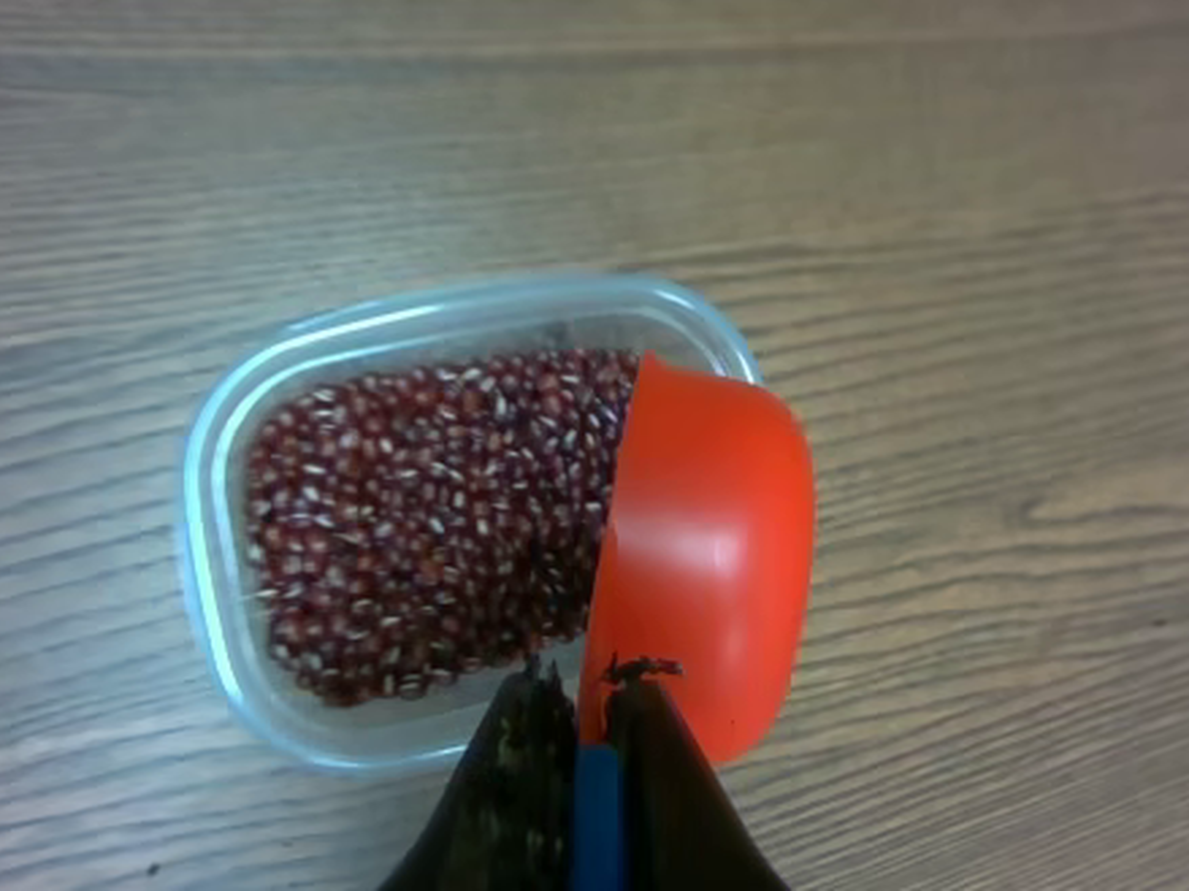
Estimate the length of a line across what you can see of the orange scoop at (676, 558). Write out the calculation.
Real size ≈ 3.1 cm
Edges: (602, 545), (807, 582)
Size in pixels = √((807 - 602)² + (582 - 545)²) = 208 px
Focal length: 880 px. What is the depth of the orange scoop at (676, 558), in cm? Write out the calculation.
Distance = focal length × real size / size in pixels = 880 × 3.1 / 208 = 13.1 cm
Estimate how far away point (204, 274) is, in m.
0.288
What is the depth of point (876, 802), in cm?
32.2
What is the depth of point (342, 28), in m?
0.312
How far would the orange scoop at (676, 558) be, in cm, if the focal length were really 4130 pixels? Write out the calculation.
Distance = focal length × real size / size in pixels = 4130 × 3.1 / 208 = 61.6 cm
